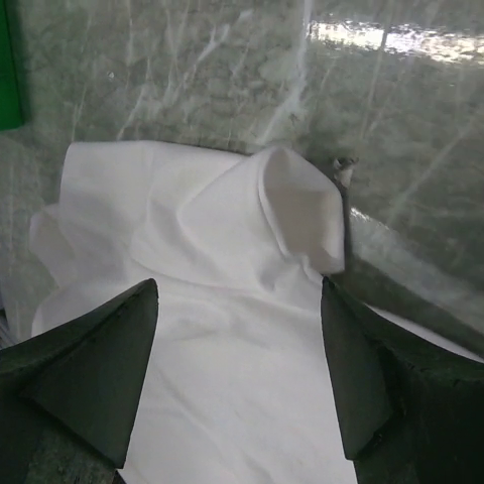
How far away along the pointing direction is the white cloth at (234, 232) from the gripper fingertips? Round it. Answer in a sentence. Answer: The forward offset of the white cloth at (234, 232) from the gripper's fingertips along the tool axis is 5 cm.
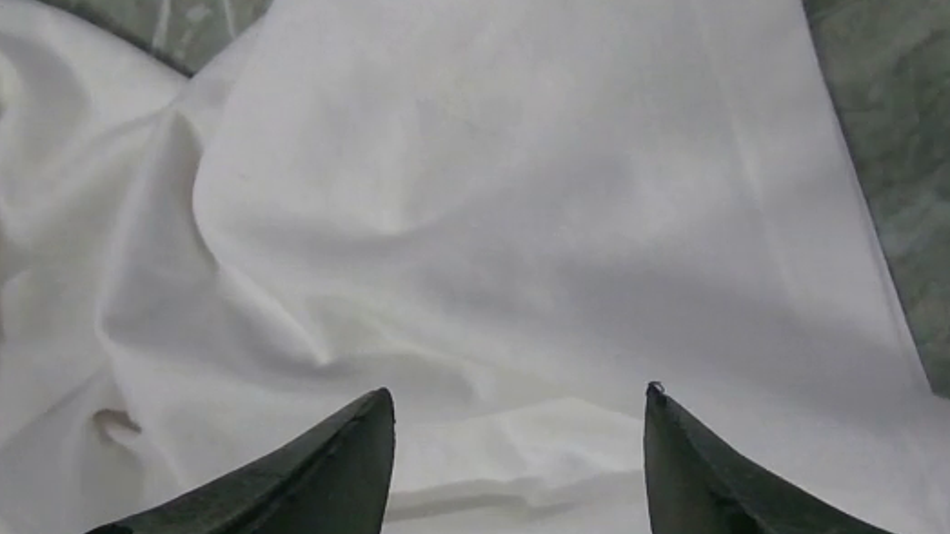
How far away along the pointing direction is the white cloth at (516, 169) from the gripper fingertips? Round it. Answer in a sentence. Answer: The forward offset of the white cloth at (516, 169) from the gripper's fingertips along the tool axis is 10 cm.
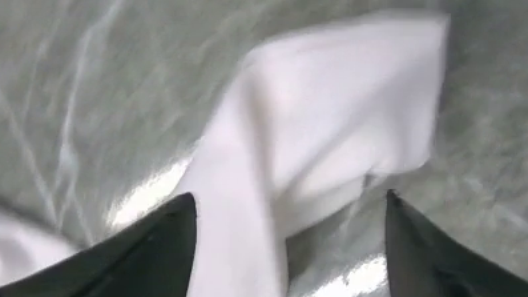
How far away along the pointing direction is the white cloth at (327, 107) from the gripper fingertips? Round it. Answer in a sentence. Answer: The forward offset of the white cloth at (327, 107) from the gripper's fingertips along the tool axis is 8 cm.
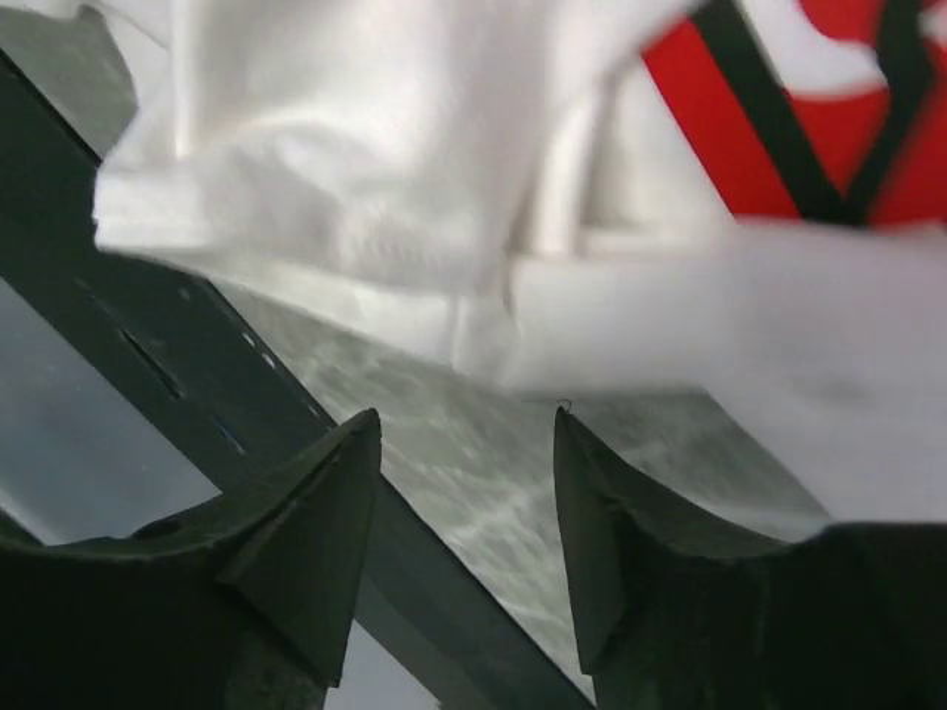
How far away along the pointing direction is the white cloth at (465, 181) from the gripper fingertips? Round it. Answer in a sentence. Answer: The forward offset of the white cloth at (465, 181) from the gripper's fingertips along the tool axis is 2 cm.
